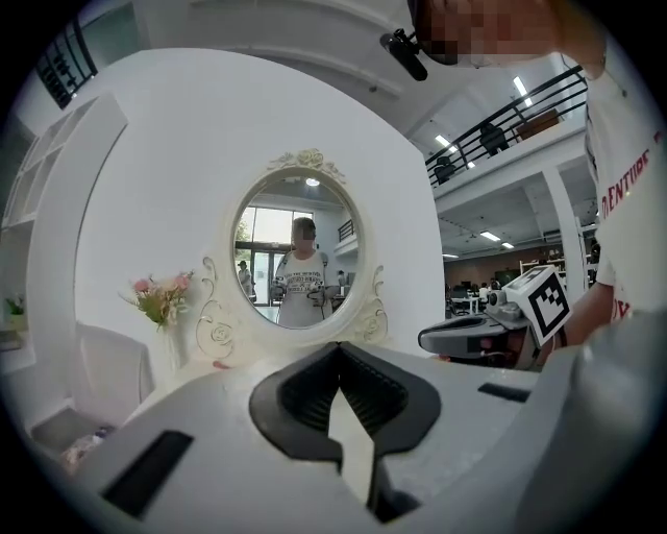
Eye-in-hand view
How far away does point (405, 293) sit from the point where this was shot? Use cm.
66.7
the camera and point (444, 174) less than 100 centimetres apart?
No
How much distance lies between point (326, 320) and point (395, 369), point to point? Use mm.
500
